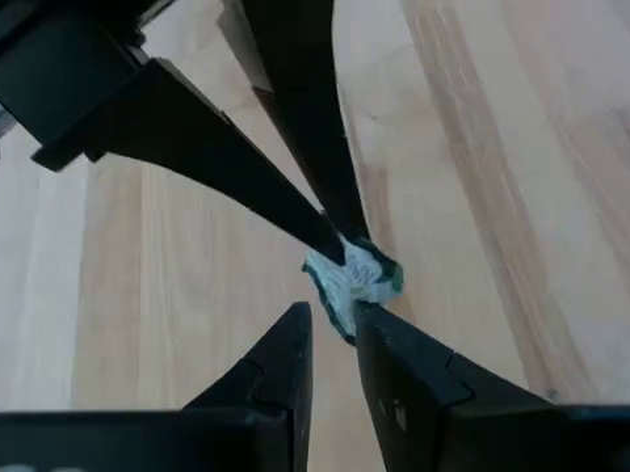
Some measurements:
pixel (586, 88) depth (cm): 21
additional distance pixel (223, 299) beyond pixel (453, 370) (cm): 16
more remote of pixel (142, 84) and pixel (43, 240): pixel (43, 240)
farther target (pixel (400, 325), pixel (46, 199)): pixel (46, 199)
pixel (453, 370) to pixel (586, 88) dist (cm): 20
